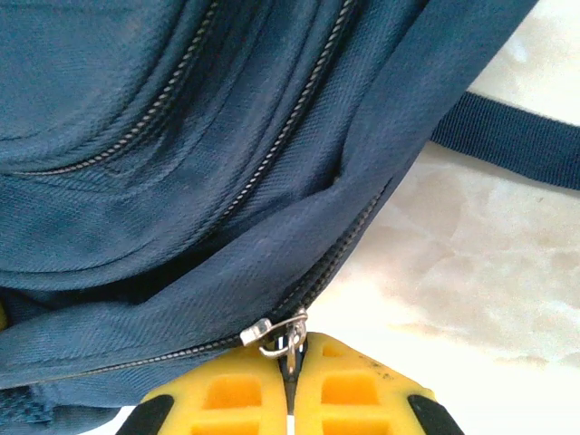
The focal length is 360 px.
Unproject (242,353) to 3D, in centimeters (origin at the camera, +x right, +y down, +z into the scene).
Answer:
(-1.1, 3.0, 8.0)

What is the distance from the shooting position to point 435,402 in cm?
6.1

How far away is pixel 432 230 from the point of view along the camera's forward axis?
0.141 metres

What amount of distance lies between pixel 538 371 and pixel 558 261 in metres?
0.040

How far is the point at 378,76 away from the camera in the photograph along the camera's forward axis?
0.083 meters

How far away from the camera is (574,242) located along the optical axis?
0.418 feet

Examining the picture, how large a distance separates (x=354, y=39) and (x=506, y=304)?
0.109 metres

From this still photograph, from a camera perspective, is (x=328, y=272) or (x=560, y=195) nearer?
(x=328, y=272)

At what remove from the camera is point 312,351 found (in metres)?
0.081

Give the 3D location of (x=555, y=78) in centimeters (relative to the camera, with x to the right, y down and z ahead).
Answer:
(9.8, -5.3, 13.0)

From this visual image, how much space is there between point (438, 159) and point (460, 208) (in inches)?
0.86

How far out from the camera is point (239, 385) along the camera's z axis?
0.071 m

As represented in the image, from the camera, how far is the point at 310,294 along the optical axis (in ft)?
0.289

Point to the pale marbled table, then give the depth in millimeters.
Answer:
[471,245], 137 millimeters

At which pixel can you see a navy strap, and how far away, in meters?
(517, 136), 0.132 meters

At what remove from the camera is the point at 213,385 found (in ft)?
0.226

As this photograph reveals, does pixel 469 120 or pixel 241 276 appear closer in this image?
pixel 241 276

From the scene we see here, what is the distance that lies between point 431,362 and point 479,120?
95 millimetres
